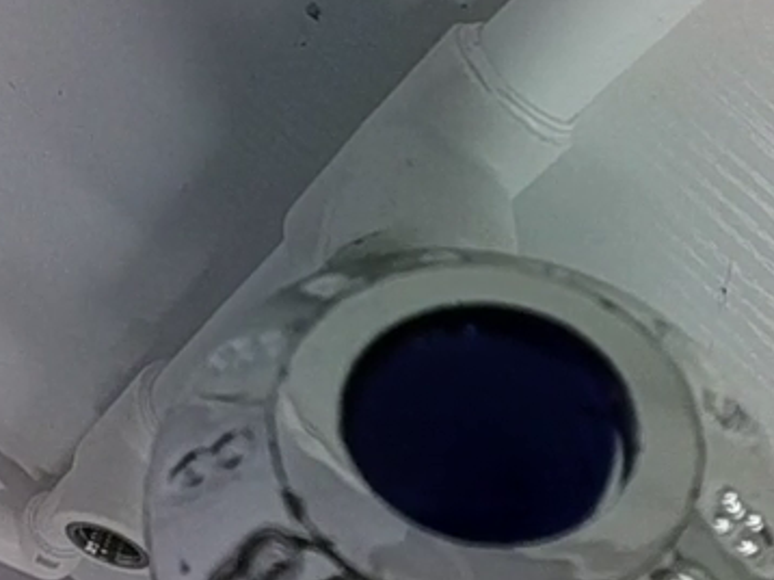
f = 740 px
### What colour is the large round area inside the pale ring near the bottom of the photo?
It is a very dark blue, almost black.

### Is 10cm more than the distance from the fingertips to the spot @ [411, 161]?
yes

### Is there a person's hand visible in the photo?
No, there is no hand in view.

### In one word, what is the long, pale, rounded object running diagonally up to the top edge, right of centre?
Pipe

